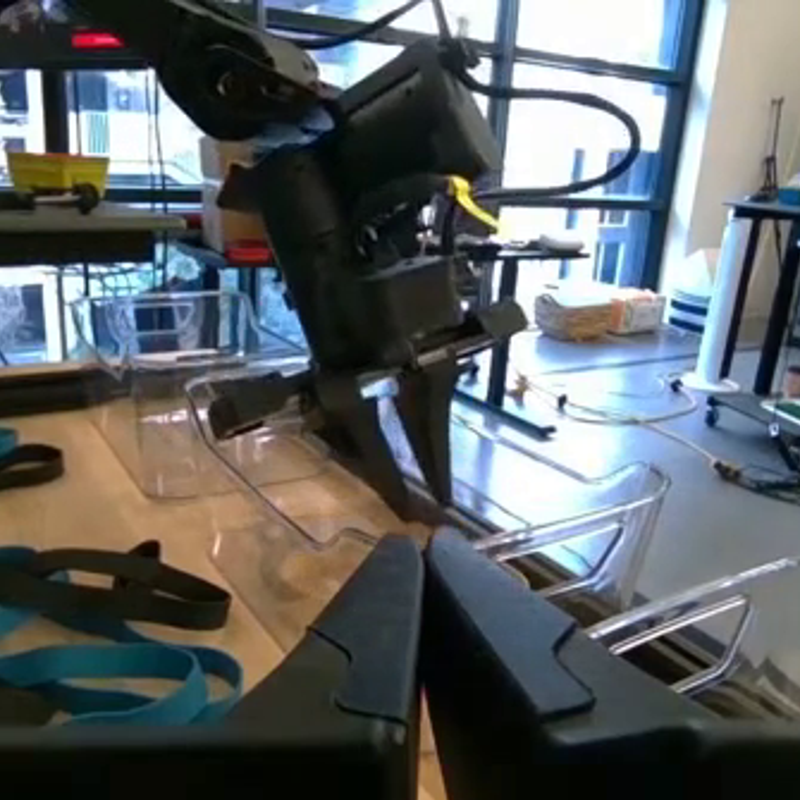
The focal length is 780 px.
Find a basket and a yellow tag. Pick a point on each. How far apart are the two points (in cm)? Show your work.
Basket: pixel (39, 170), depth ≈ 128.9 cm
Yellow tag: pixel (459, 182), depth ≈ 39.4 cm
Difference across the image ≈ 65.6 cm
Depth difference = 128.9 − 39.4 = 89.5 cm
Straight-line distance = √(difference across the image² + depth difference²) = √(65.6² + 89.5²) = 111.0 cm
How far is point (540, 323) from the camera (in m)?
5.136
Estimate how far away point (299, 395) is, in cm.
39.2
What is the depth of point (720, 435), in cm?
348.8
